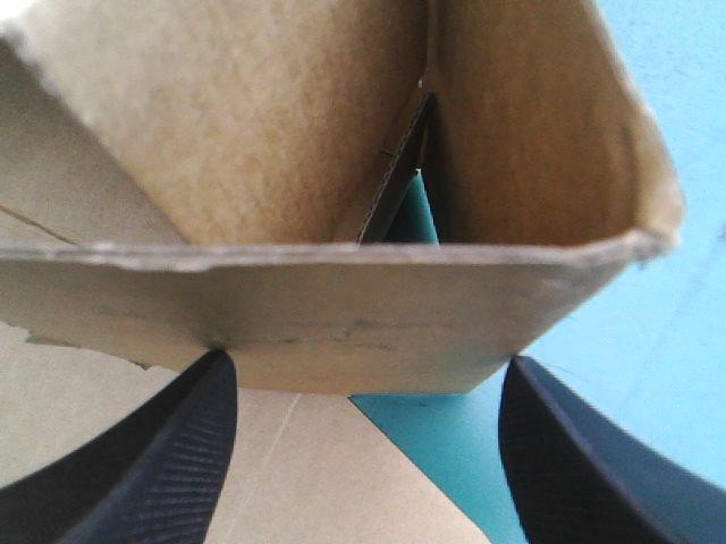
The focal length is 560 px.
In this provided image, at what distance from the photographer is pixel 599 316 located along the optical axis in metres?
0.233

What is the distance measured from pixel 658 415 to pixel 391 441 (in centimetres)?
10.4

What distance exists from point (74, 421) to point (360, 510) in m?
0.125

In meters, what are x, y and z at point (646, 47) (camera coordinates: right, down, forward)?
(0.136, -0.095, 0.271)

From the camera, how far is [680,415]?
0.219 meters

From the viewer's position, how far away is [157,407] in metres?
0.093

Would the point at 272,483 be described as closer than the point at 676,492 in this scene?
No

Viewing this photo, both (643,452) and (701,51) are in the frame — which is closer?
(643,452)

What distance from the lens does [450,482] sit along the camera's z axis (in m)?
0.219

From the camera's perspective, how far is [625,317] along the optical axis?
0.762ft

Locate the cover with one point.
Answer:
(618,147)

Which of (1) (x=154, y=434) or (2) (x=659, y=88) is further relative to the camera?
(2) (x=659, y=88)

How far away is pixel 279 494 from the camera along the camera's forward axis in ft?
0.730

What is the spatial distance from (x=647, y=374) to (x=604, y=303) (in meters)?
0.032

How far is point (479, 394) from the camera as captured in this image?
0.228 m

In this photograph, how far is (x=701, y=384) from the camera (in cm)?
22.1

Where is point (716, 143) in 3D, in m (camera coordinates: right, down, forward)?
(0.158, -0.046, 0.252)

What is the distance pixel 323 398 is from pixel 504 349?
12.9 cm
